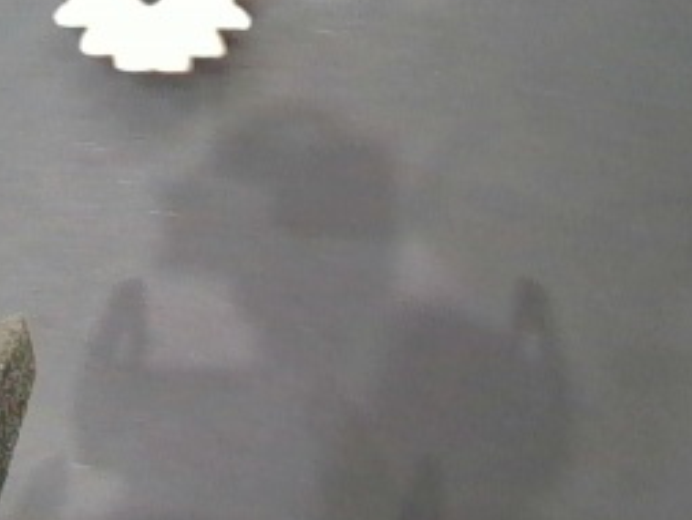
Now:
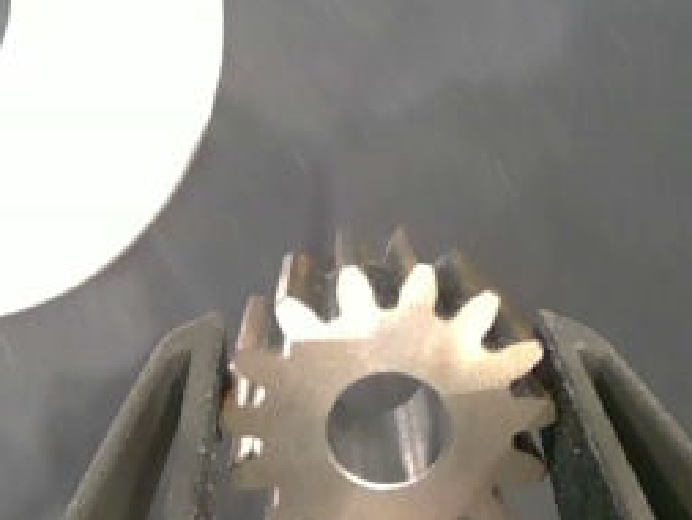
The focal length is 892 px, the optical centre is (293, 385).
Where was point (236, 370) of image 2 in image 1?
moved
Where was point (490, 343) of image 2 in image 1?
moved
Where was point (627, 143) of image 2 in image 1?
out of view
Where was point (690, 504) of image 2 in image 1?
on the gripper
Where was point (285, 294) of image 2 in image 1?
moved
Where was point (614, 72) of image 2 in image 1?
out of view
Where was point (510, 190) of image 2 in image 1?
out of view
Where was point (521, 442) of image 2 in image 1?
on the gripper
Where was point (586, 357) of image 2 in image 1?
on the gripper
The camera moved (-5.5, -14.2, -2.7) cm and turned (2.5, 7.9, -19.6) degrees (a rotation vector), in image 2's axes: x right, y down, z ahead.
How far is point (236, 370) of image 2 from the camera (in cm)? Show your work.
In image 1: it moved, so can't triangulate
Depth by eye: about 10.6 cm
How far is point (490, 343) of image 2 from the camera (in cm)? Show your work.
In image 1: it moved, so can't triangulate
Depth by eye: about 10.7 cm
